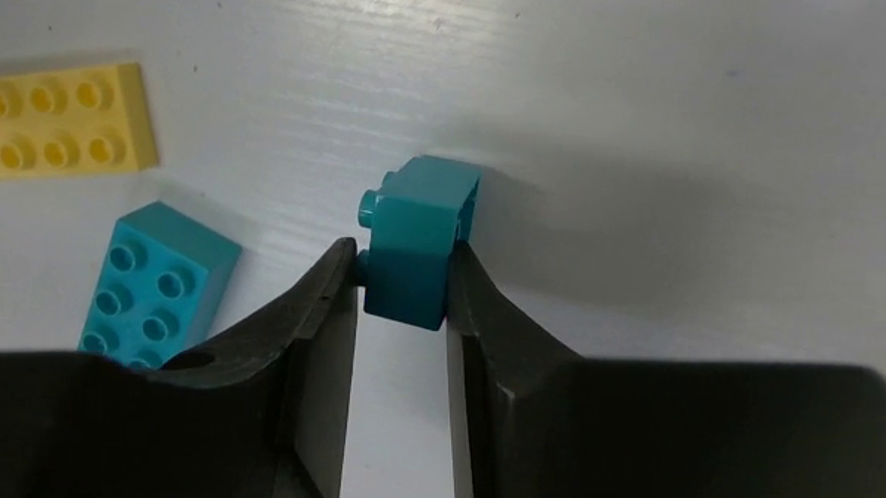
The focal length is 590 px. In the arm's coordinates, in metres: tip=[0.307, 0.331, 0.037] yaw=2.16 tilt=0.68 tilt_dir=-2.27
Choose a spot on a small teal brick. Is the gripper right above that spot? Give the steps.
Small teal brick: at (420, 231)
Spot straight below the gripper: (402, 254)
Gap right in the picture ≈ 0.007 m
Gap up in the picture ≈ 0.011 m
Picture right, in the arm's axes = (cos(yaw), sin(yaw)) = (cos(2.16), sin(2.16)) = (-0.556, 0.831)
Picture up, in the arm's axes = (-sin(yaw), cos(yaw)) = (-0.831, -0.556)
Move = gap right · picture right + gap up · picture up = 0.007 · (-0.556, 0.831) + 0.011 · (-0.831, -0.556) = (-0.013, 0.000) m
Target = tip + move = (0.307, 0.331) + (-0.013, 0.000) = (0.294, 0.331) m
Distance to move = √((-0.013)² + 0.000²) = 0.013 m
Lined up (within 0.02 m)? 0.013 < 0.02, so yes
